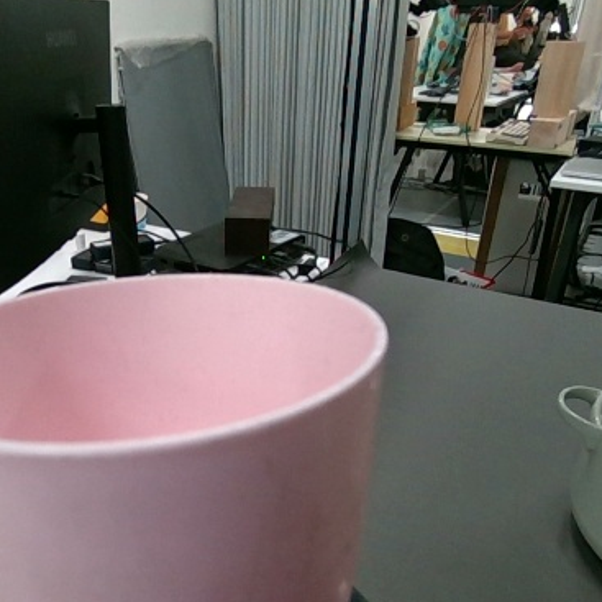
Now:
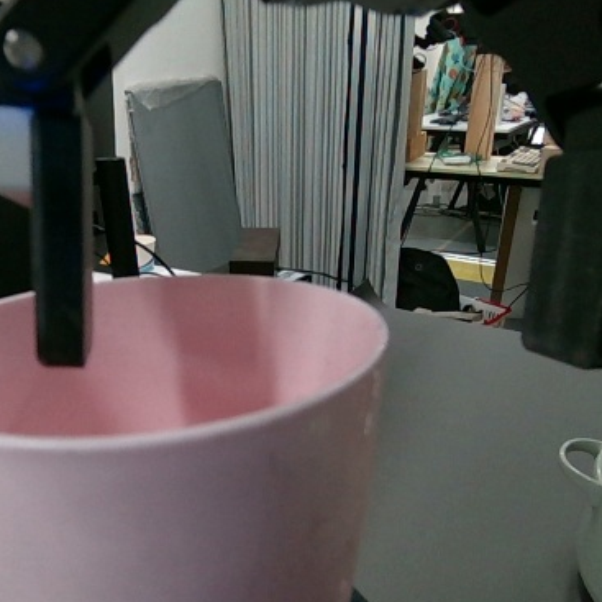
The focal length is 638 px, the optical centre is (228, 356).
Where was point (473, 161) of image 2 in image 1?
[462, 132]
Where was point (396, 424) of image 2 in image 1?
[391, 378]
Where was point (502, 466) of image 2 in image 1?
[496, 419]
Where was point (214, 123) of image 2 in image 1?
[203, 85]
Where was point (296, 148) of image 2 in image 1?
[286, 113]
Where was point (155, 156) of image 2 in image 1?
[143, 115]
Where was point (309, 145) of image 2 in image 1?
[299, 110]
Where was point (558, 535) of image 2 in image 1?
[550, 482]
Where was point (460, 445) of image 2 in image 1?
[454, 399]
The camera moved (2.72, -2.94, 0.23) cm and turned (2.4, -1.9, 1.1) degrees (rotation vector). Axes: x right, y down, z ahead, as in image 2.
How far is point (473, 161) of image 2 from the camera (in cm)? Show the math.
Match in image 1: (462, 132)
Lens distortion: small
Without the rotation = (462, 132) rotated by (-2.4, 1.9, -1.1) degrees = (479, 154)
Disparity in y = 154 - 161 = -7 px, too small to triangulate
Depth by eye ~ 251.1 cm
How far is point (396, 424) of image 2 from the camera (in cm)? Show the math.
Match in image 1: (391, 378)
Lens distortion: small
Without the rotation = (391, 378) rotated by (-2.4, 1.9, -1.1) degrees = (415, 402)
Disparity in y = 402 - 424 = -22 px
Pixels from centre = 402 - 356 = 46 px
Depth = (focal length * move down - pixels from centre * move ahead) / disparity = (638 * (-2.94) - 46 * 0.23) / (-22) = (-1875.72 - 10.58) / (-22) = -1886.3 / (-22) = 85.7 cm
